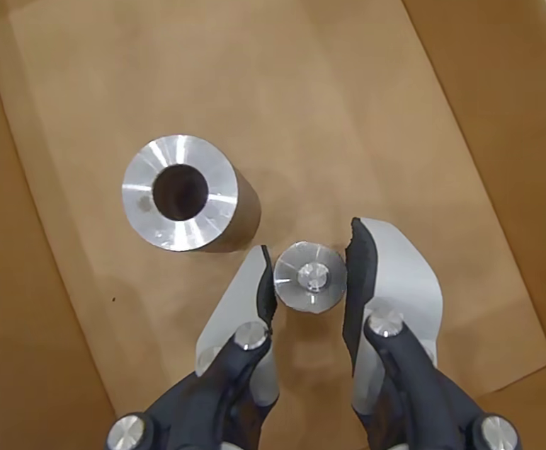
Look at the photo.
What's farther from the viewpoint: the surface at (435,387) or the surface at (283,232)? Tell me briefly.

That's the surface at (283,232).

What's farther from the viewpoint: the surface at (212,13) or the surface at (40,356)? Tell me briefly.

That's the surface at (212,13).

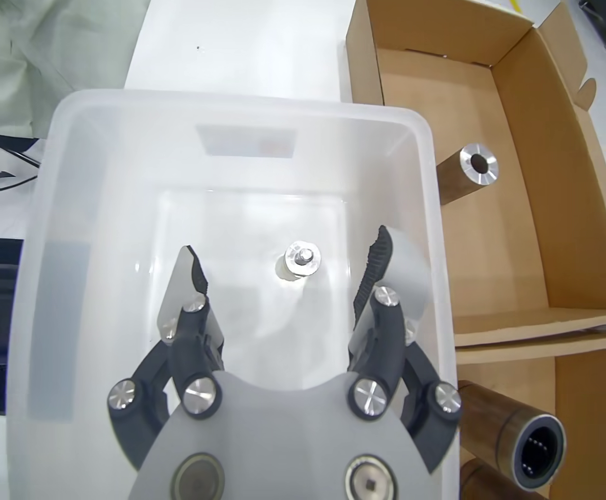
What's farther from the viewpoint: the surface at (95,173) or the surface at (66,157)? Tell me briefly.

That's the surface at (95,173).

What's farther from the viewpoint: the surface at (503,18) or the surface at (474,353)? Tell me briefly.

That's the surface at (503,18).

